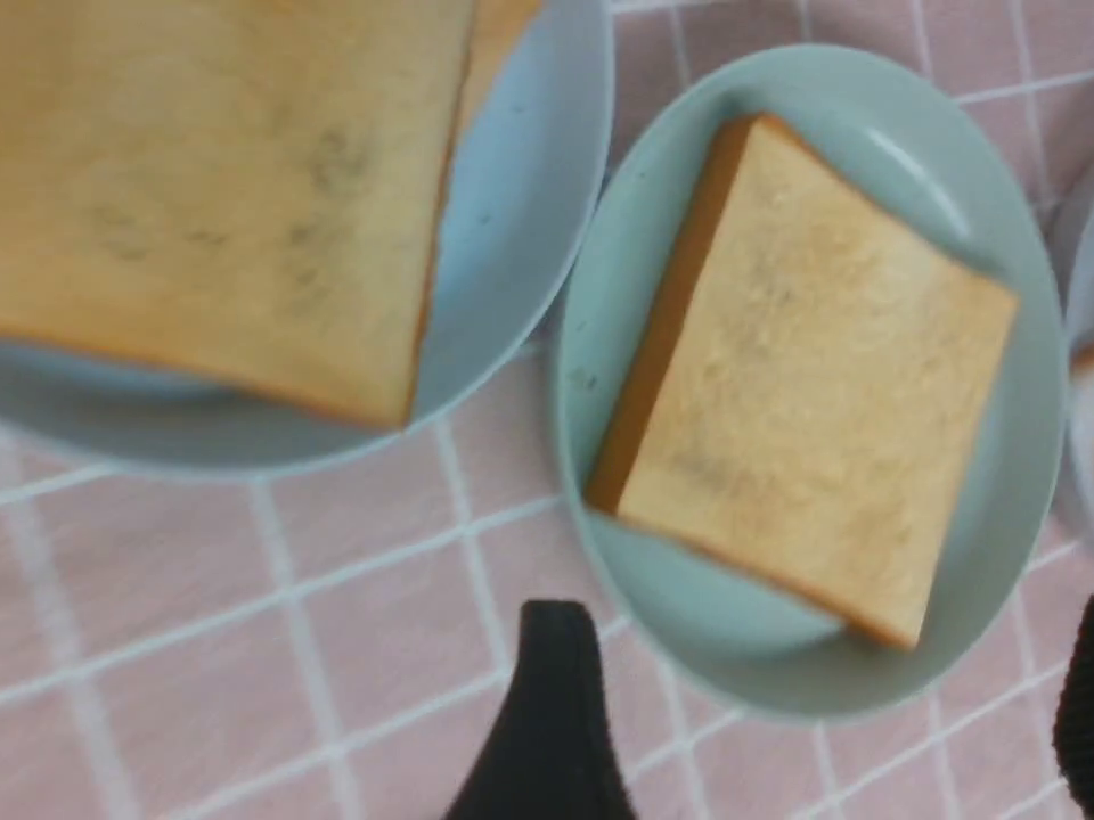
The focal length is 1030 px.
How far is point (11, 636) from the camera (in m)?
0.210
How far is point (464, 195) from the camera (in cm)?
24.6
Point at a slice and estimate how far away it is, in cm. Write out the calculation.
Location: (789, 440)
Edges: (748, 572), (881, 211)
Apparent size = √((881 − 748)² + (572 − 211)²) = 385 px
Real size ≈ 10.7 cm
Depth = focal length × real size / apparent size = 1030 × 10.7 / 385 = 28.6 cm
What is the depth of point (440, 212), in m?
0.191
